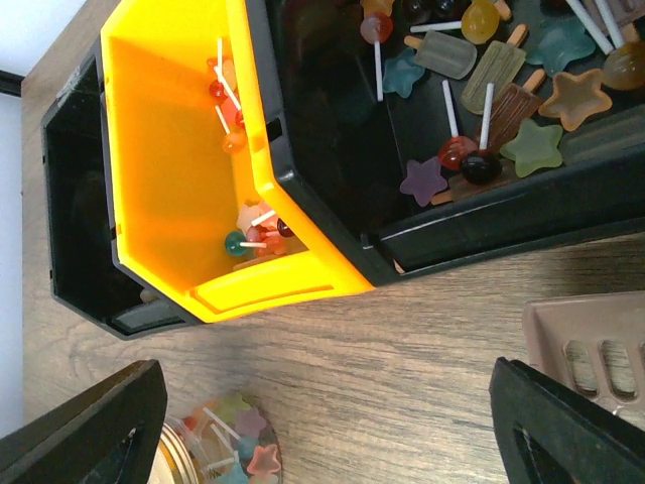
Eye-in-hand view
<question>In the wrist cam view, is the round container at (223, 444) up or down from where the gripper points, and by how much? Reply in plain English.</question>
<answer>To line the gripper up with the round container in its own frame, it must move 13.3 cm down.</answer>
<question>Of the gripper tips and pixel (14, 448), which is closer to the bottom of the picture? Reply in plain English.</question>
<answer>Pixel (14, 448) is closer to the bottom edge than the gripper tips.</answer>
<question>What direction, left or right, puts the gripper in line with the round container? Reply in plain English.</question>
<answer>To grasp the round container, the jaws have to slide left.</answer>
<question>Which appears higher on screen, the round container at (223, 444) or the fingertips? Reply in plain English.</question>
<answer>The fingertips are higher in the shot.</answer>
